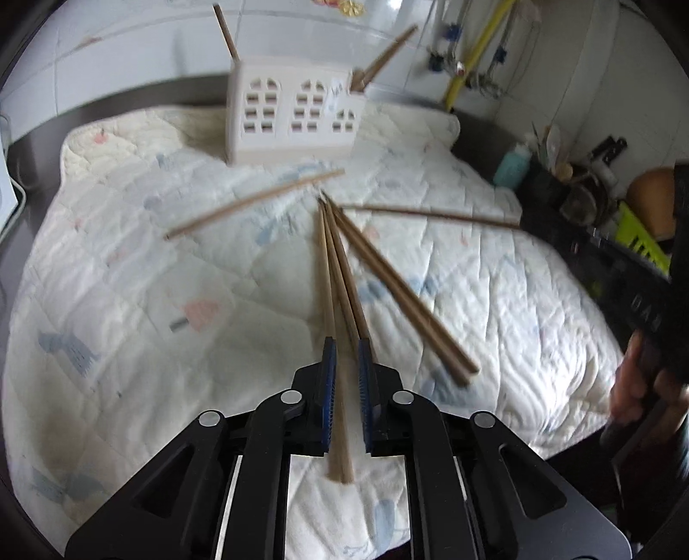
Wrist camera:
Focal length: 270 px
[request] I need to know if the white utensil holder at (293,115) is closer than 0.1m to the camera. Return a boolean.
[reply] false
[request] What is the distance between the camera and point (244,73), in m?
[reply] roughly 0.210m
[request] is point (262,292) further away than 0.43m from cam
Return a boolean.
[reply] false
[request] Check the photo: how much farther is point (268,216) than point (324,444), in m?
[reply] roughly 0.180m
